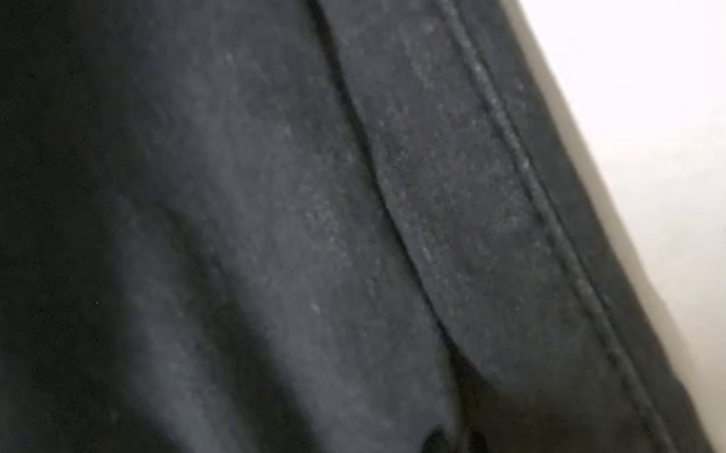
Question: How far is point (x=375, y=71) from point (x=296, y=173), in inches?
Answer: Approximately 0.9 in

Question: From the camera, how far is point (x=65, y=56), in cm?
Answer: Approximately 8.3 cm

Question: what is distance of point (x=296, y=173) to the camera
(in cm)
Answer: Approximately 8.9 cm

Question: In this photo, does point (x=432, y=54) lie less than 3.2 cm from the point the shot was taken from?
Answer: No

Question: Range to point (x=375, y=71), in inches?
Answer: Approximately 3.2 in

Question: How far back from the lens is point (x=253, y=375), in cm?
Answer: Approximately 11.0 cm

